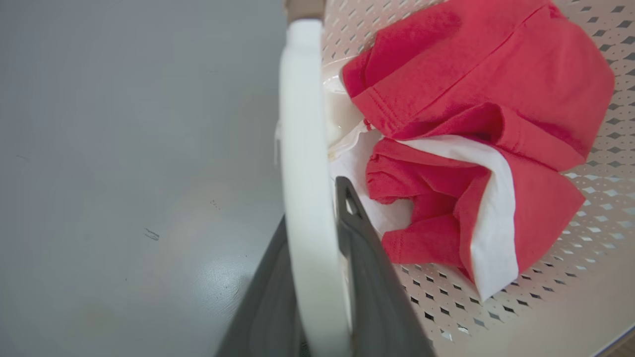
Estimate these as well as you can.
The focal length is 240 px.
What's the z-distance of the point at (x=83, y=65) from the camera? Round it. Approximately 30cm.
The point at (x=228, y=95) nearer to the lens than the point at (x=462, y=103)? No.
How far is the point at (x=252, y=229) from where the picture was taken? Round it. Approximately 38cm.
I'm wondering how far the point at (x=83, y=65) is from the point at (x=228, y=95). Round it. Approximately 19cm.
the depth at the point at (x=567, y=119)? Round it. Approximately 15cm.
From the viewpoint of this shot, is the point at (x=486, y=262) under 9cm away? No.
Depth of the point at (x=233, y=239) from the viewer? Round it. Approximately 38cm.
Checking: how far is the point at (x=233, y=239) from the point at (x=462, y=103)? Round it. Approximately 35cm.
